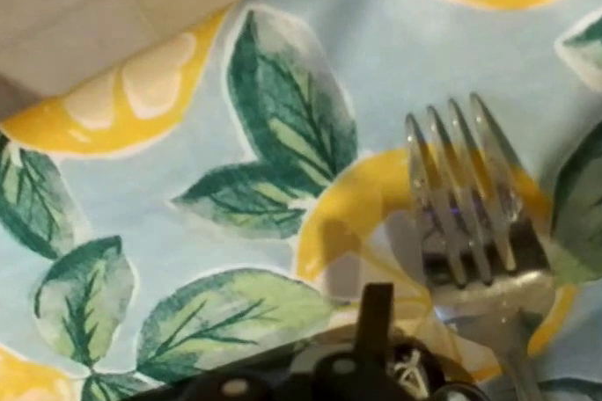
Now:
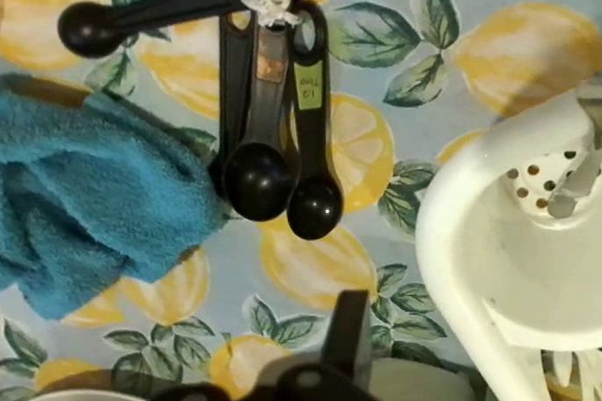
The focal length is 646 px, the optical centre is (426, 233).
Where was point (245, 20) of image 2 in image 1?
out of view
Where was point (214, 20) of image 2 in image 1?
out of view
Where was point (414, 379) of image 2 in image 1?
out of view
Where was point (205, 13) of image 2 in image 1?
out of view
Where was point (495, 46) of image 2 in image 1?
out of view
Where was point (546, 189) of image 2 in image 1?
out of view
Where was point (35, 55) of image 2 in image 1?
out of view
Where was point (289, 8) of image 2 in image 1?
out of view
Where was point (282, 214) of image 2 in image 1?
out of view
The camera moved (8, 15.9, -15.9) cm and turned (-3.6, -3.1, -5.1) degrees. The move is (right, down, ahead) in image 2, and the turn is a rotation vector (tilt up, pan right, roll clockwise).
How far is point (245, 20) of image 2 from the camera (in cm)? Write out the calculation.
In image 1: out of view, so can't triangulate
Depth by eye ≈ 35.6 cm
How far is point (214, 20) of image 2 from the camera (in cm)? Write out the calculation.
In image 1: out of view, so can't triangulate
Depth by eye ≈ 36.0 cm
